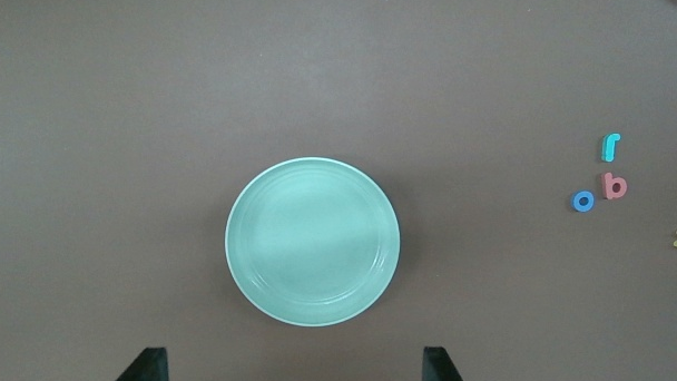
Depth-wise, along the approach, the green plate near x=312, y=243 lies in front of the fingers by 34 cm.
